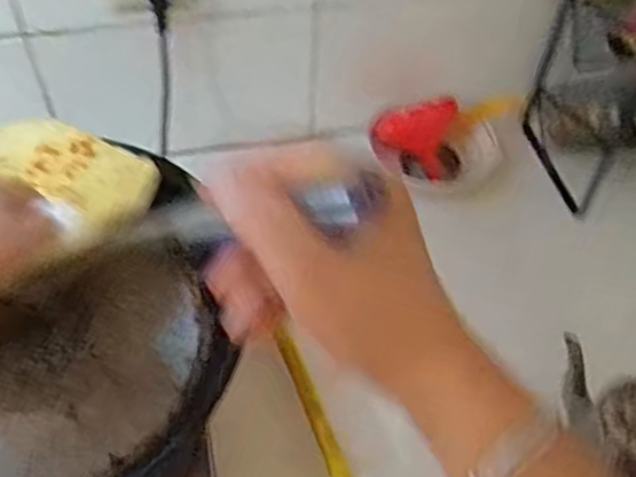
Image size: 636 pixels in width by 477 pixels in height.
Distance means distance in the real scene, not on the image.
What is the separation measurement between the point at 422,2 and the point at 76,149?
47.0cm

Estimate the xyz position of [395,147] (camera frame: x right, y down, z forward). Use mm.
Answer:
(98, -115, 846)

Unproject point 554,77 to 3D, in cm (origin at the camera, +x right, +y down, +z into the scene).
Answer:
(30.2, -20.6, 86.5)

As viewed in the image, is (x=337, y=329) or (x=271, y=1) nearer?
(x=337, y=329)

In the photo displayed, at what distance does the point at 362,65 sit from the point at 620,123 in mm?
323

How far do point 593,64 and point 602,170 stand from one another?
0.13 meters

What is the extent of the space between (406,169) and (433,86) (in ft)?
0.40

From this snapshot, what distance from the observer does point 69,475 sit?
493 millimetres

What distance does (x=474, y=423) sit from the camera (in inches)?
9.39

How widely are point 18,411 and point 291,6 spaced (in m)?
0.52

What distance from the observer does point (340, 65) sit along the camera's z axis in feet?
2.86

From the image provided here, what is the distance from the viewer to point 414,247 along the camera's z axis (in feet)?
0.90

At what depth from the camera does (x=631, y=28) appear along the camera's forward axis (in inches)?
30.95

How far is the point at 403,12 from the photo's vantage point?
848 mm

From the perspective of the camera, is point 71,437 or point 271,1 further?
point 271,1

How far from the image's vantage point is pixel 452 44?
34.44 inches

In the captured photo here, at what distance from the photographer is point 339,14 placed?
0.81 m

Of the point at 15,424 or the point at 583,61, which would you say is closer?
the point at 15,424

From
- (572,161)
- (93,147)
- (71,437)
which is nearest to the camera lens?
(71,437)

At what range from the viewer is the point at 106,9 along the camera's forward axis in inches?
28.09

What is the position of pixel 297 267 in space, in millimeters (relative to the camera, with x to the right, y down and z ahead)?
(-7, 11, 241)

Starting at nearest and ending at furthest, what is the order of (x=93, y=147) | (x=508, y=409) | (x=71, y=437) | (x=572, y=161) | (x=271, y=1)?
1. (x=508, y=409)
2. (x=71, y=437)
3. (x=93, y=147)
4. (x=271, y=1)
5. (x=572, y=161)
